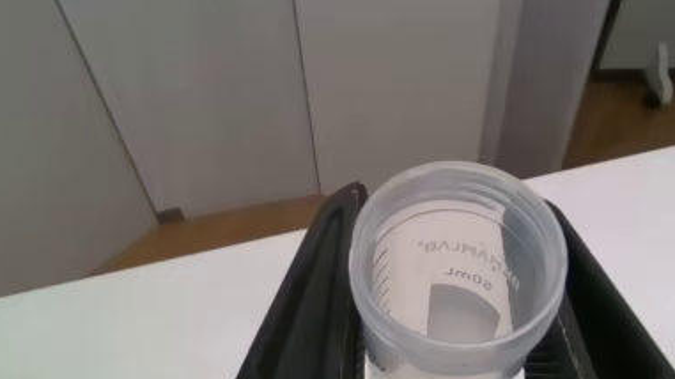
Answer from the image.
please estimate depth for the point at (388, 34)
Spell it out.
one thousand twenty-four millimetres
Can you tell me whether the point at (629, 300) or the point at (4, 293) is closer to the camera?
the point at (629, 300)
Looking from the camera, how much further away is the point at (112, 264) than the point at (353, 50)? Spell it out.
two hundred forty-three millimetres
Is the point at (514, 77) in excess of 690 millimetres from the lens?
yes
